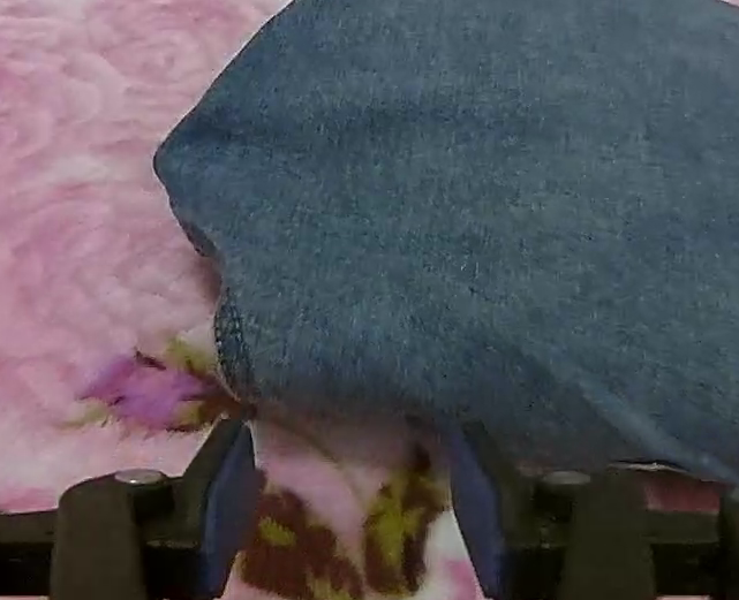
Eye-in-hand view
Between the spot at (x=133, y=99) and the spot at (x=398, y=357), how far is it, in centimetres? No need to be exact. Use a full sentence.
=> Going straight from the spot at (x=398, y=357) to the spot at (x=133, y=99) covers 19 cm.
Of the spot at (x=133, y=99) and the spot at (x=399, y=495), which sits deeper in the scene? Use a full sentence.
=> Of the spot at (x=133, y=99) and the spot at (x=399, y=495), the more remote from the camera is the spot at (x=133, y=99).
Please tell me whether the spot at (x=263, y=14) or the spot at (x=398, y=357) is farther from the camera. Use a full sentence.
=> Between the spot at (x=398, y=357) and the spot at (x=263, y=14), the one that lies farther from the camera is the spot at (x=263, y=14).
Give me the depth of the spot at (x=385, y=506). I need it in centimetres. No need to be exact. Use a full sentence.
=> The range from the camera to the spot at (x=385, y=506) is 25 cm.
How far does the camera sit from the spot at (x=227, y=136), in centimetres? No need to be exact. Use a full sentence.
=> The distance from the camera to the spot at (x=227, y=136) is 27 cm.
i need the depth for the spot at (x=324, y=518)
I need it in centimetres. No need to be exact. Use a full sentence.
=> The z-distance from the camera to the spot at (x=324, y=518) is 24 cm.
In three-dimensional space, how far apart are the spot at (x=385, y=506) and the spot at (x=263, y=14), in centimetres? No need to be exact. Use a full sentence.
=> Measured point to point, the spot at (x=385, y=506) and the spot at (x=263, y=14) are 26 cm apart.
